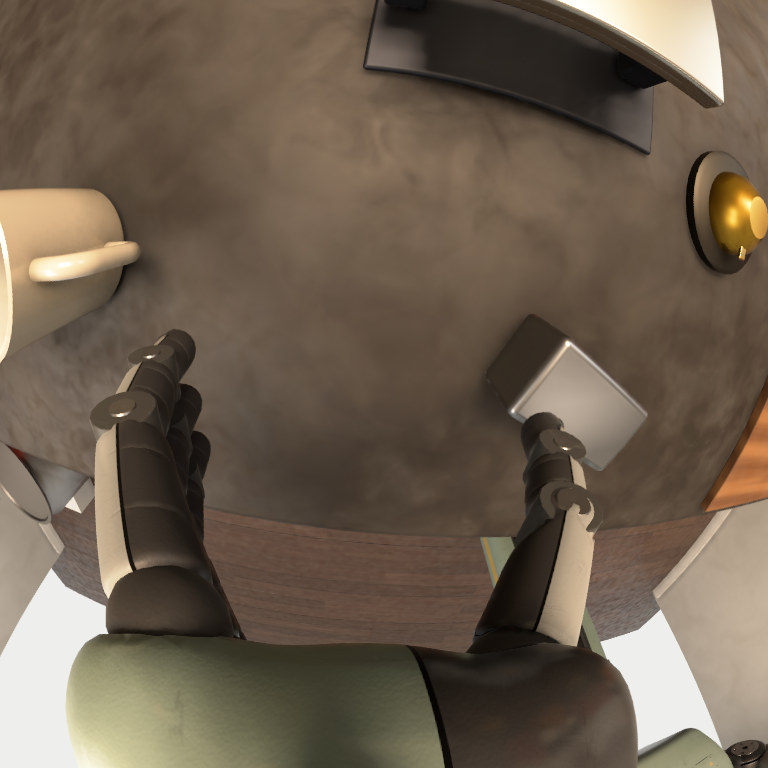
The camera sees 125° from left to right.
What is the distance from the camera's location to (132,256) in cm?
13.4

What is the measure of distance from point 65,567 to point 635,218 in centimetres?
411.6

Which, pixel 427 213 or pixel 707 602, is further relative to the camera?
pixel 707 602

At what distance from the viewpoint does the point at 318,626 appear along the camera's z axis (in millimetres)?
2046

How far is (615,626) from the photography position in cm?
248.0

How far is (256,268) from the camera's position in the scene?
18.0cm

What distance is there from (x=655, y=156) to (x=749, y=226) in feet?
0.271

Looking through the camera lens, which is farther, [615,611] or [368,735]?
[615,611]

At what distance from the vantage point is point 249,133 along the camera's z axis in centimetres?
14.6

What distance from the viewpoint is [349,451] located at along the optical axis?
23.3cm

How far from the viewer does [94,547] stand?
1781mm

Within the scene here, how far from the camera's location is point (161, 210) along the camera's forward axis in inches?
6.33

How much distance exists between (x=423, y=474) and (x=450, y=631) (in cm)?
260.7

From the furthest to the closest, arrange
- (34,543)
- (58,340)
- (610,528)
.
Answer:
(34,543)
(610,528)
(58,340)

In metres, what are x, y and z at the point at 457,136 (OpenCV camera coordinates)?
(0.039, -0.130, 0.150)

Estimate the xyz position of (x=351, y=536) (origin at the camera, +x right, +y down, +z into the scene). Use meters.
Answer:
(-0.157, 0.735, 1.582)

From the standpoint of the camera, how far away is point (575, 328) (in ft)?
0.647

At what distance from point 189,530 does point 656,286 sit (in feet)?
0.891

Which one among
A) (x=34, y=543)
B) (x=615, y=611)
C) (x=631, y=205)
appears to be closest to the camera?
(x=631, y=205)

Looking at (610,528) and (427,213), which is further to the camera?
(610,528)

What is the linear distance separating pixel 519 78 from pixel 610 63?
71mm

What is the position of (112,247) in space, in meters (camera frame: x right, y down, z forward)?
(-0.125, -0.063, 0.120)

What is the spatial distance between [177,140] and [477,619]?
273.3 cm
